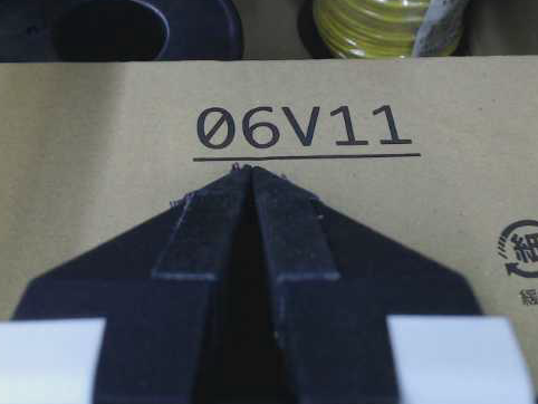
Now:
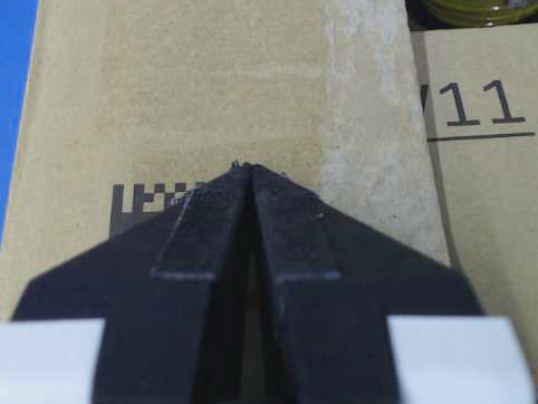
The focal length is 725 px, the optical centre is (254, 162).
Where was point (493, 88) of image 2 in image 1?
[382, 113]
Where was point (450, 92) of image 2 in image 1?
[340, 114]
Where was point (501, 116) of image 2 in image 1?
[389, 138]
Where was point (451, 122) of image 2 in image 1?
[340, 141]
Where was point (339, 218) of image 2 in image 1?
on the gripper
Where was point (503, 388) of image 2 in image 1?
on the gripper
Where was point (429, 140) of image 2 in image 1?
[317, 157]
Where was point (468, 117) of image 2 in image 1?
[356, 138]
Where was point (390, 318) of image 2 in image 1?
on the gripper
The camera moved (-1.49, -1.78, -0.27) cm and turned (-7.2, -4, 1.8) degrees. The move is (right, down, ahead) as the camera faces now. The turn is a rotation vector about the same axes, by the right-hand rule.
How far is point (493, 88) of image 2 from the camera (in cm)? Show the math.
Same point in image 1: (382, 113)
Lens distortion: small
Corrected for the turn = (382, 113) rotated by (7.2, 4, -1.8) degrees = (435, 14)
Parallax in y = 14 - 88 = -74 px
Pixels from centre = 14 - 162 = -148 px
Depth = (focal length · move down - pixels from centre · move ahead) / parallax = (725 · (-1.78) - (-148) · (-0.27)) / (-74) = (-1290.5 - 39.96) / (-74) = -1330.46 / (-74) = 18.0 cm
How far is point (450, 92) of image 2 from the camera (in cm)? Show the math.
Same point in image 1: (340, 114)
Lens distortion: small
Corrected for the turn = (340, 114) rotated by (7.2, 4, -1.8) degrees = (391, 17)
Parallax in y = 17 - 92 = -75 px
Pixels from centre = 17 - 162 = -145 px
Depth = (focal length · move down - pixels from centre · move ahead) / parallax = (725 · (-1.78) - (-145) · (-0.27)) / (-75) = (-1290.5 - 39.15) / (-75) = -1329.65 / (-75) = 17.7 cm
